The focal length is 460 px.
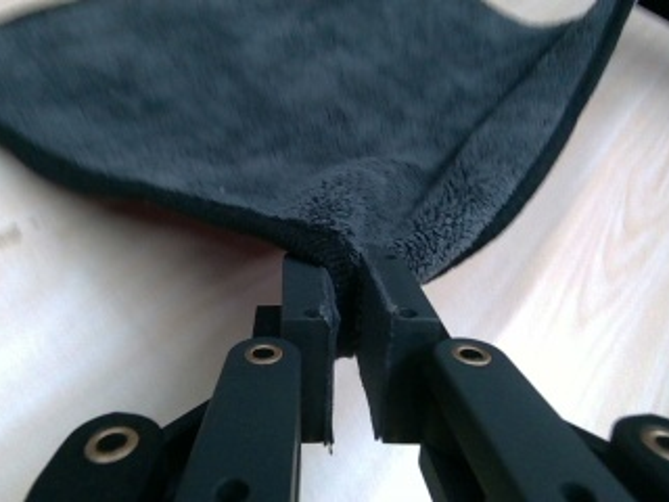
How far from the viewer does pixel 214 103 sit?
9.40 inches

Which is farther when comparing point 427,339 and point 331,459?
point 331,459

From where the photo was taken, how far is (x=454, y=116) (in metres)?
0.28

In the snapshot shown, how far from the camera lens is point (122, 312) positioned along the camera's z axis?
16.5 cm

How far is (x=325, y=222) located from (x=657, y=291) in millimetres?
219

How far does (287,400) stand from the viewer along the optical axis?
61 mm

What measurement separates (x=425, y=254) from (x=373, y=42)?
0.727 feet

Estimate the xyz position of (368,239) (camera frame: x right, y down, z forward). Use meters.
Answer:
(0.009, -0.003, 0.124)

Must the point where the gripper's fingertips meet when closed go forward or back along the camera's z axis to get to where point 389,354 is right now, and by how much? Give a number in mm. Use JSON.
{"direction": "back", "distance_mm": 35}

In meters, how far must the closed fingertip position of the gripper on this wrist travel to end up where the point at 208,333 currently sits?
0.08

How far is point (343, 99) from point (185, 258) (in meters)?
0.14

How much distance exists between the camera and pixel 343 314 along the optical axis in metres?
0.11

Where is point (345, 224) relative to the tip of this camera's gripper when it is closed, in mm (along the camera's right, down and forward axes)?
(2, -15, 9)

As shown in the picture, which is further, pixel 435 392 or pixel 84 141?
pixel 84 141

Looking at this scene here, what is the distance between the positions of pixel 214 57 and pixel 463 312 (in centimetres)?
19.6

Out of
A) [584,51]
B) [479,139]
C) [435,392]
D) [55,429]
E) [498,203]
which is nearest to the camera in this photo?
[435,392]

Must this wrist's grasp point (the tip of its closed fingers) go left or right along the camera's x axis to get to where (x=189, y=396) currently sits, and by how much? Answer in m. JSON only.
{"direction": "left", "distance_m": 0.052}

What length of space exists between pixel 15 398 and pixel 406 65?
0.924 ft

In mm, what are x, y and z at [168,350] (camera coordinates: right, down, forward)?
(-61, 37, 162)

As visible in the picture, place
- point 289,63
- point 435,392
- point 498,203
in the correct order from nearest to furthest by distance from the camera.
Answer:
point 435,392, point 498,203, point 289,63

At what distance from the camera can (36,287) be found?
6.34 inches

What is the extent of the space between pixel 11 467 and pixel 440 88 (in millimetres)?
289

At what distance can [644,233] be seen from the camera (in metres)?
0.28

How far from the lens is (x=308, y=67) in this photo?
27.6 cm

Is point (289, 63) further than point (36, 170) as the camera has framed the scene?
Yes

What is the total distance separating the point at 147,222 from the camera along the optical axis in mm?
190

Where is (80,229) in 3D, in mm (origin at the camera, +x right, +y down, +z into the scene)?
(-105, -9, 180)
